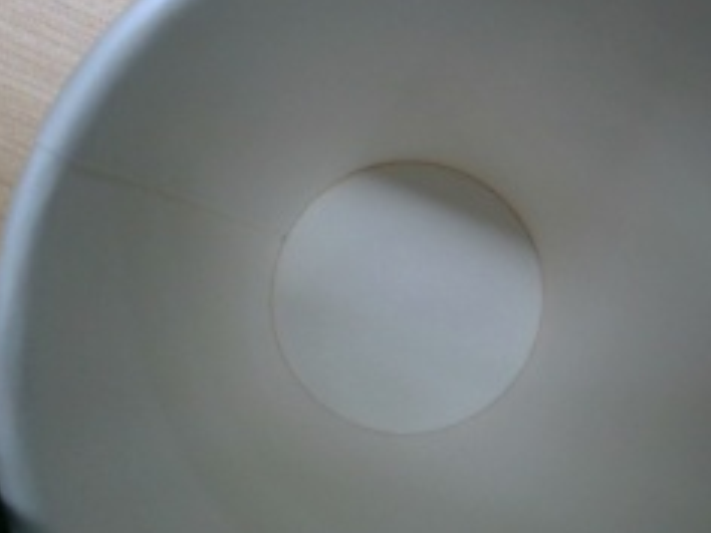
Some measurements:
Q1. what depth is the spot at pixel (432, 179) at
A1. 13.2 cm

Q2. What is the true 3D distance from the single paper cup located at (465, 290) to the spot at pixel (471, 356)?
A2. 1.4 cm

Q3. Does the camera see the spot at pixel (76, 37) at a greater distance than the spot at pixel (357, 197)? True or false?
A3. True

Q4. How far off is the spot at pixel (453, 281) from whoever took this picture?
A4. 13.6 cm

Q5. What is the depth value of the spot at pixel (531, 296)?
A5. 13.4 cm

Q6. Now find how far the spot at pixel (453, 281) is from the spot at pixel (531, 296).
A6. 1.7 cm

